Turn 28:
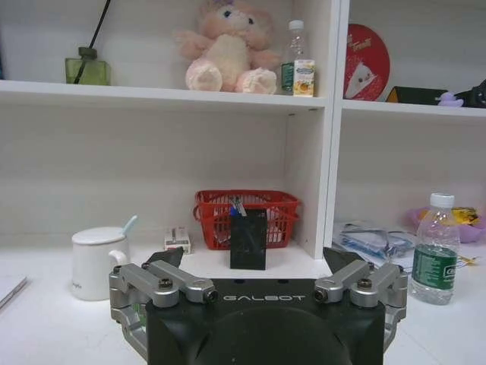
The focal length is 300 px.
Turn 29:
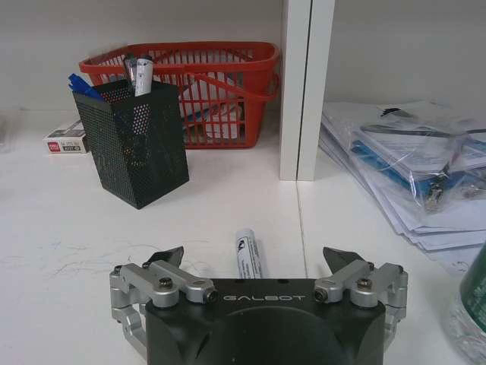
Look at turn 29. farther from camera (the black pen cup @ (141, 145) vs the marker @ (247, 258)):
the black pen cup
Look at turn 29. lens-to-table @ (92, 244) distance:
26.3 cm
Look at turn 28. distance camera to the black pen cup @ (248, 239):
57.7 cm
